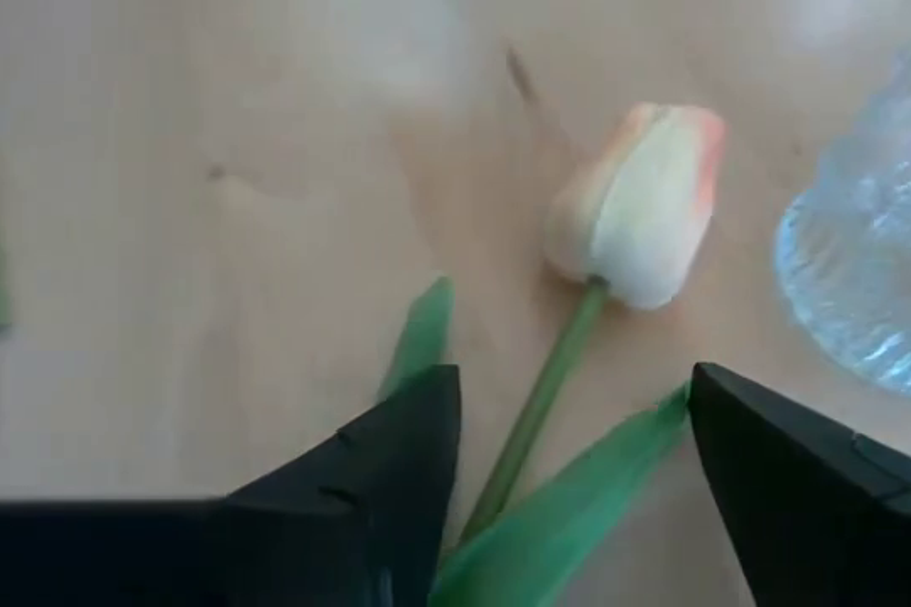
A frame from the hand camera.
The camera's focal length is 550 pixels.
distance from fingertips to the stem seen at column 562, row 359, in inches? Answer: Approx. 0.6 inches
